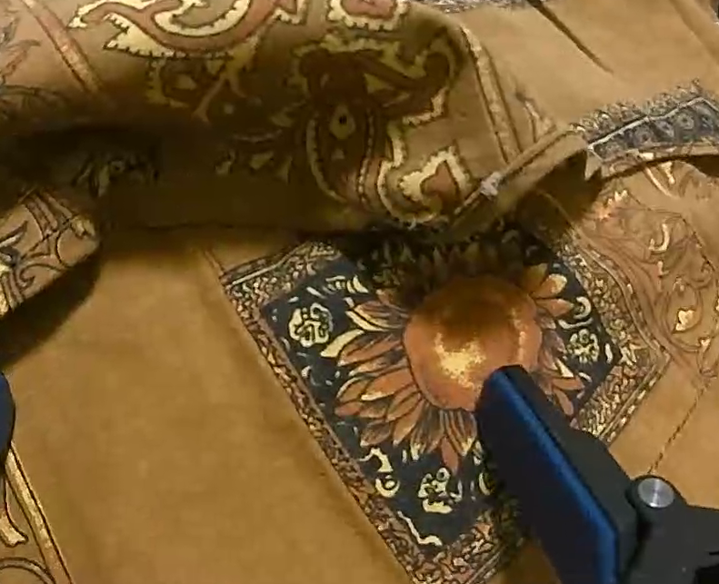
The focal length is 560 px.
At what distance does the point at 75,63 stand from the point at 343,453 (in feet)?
0.343

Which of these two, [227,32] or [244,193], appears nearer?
[227,32]

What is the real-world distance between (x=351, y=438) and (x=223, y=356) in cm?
3.5

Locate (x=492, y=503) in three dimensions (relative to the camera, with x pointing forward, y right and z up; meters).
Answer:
(0.123, 0.033, -0.050)

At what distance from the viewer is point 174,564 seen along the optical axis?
102mm

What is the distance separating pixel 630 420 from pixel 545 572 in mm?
45

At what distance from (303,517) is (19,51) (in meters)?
0.123

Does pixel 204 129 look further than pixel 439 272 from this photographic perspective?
No

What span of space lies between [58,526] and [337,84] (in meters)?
0.118

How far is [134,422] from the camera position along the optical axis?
0.115m

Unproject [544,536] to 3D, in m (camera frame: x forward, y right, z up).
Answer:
(0.092, 0.035, -0.045)

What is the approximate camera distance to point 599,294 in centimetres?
15.2

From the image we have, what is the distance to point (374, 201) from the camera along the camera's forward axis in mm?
133

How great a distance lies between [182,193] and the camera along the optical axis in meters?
0.137

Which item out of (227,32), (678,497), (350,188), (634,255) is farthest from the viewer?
(634,255)

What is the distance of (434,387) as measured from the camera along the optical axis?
5.28 inches

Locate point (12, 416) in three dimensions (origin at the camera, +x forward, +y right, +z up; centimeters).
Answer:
(10.4, -7.3, -3.0)

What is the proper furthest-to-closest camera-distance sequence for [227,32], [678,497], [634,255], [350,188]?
1. [634,255]
2. [350,188]
3. [227,32]
4. [678,497]

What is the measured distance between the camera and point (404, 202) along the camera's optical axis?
0.129m

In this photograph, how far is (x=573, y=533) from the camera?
81 mm

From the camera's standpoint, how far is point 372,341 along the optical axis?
0.136m

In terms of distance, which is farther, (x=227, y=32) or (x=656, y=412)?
(x=656, y=412)

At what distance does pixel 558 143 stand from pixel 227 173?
0.272 ft
